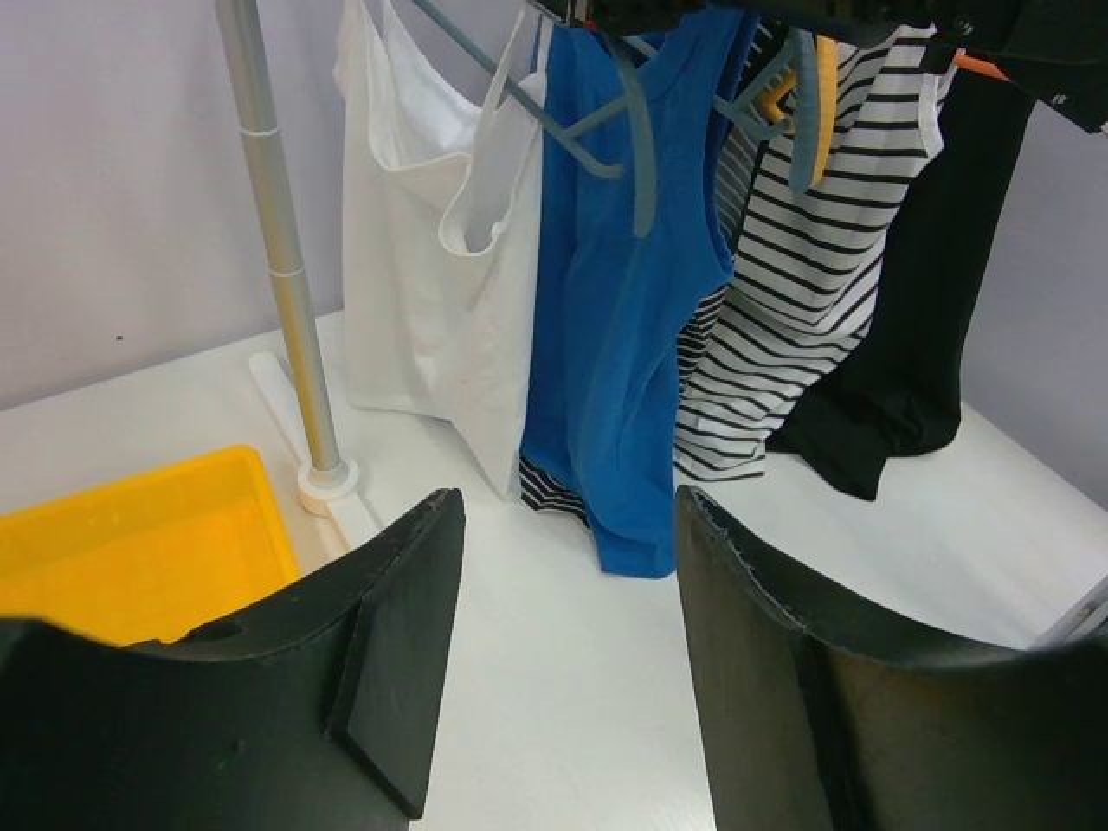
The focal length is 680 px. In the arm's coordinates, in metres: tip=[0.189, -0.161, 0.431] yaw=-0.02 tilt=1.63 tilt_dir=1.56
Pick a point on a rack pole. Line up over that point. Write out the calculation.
Rack pole: pixel (239, 26)
Spot straight below the gripper: below the image
Offset right in the image ~ -0.168 m
Offset up in the image ~ 0.282 m
Image right, in the arm's axes = (cos(yaw), sin(yaw)) = (cos(-0.02), sin(-0.02)) = (1.000, -0.020)
Image up, in the arm's axes = (-sin(yaw), cos(yaw)) = (0.020, 1.000)
Move = offset right * image right + offset up * image up = -0.168 * (1.000, -0.020) + 0.282 * (0.020, 1.000) = (-0.162, 0.285) m
Goal = tip + move = (0.189, -0.161) + (-0.162, 0.285) = (0.027, 0.124) m
Distance to move = sqrt((-0.162)**2 + 0.285**2) = 0.328 m
Lined up already (within 0.02 m)? 0.328 >= 0.02, so no
